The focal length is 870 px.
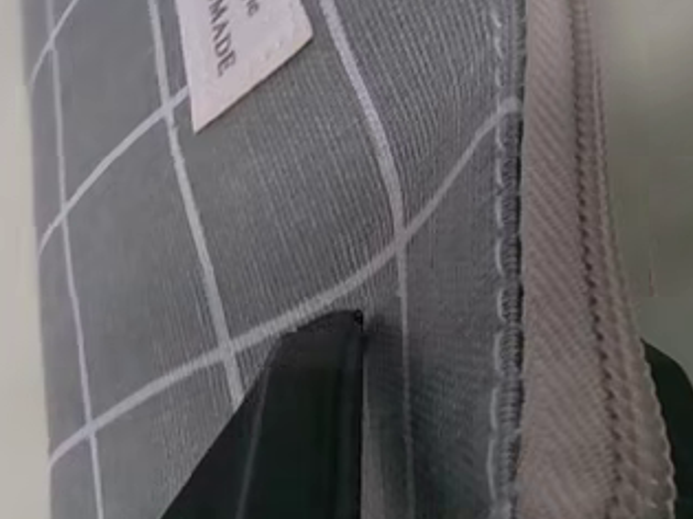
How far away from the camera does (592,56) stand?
0.095 metres

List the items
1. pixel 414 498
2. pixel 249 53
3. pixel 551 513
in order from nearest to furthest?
pixel 551 513 → pixel 414 498 → pixel 249 53

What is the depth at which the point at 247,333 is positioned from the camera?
0.120 metres

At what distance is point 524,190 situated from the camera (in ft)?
0.271

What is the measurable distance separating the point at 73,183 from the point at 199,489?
116mm

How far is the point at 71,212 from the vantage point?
169 mm

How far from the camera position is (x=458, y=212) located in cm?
9.0

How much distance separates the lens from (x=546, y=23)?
0.312ft

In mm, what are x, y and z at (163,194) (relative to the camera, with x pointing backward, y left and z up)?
(-142, 30, 11)

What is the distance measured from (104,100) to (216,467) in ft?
0.368

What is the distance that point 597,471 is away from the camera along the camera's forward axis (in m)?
0.063

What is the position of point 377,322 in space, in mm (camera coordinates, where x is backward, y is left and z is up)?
(-101, -4, -7)

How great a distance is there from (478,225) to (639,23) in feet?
0.103

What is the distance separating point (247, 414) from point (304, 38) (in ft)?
0.219

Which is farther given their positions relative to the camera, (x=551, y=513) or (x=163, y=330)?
(x=163, y=330)

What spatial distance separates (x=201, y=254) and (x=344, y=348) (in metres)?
0.057

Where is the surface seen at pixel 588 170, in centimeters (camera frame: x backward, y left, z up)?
(-8.5, -2.4, 0.9)

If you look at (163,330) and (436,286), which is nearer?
(436,286)

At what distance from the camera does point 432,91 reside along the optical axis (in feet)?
0.336

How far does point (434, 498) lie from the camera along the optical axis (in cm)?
8.0

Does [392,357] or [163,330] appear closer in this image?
[392,357]

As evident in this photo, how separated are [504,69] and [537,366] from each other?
3.8 centimetres

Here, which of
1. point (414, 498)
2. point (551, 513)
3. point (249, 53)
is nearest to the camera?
point (551, 513)
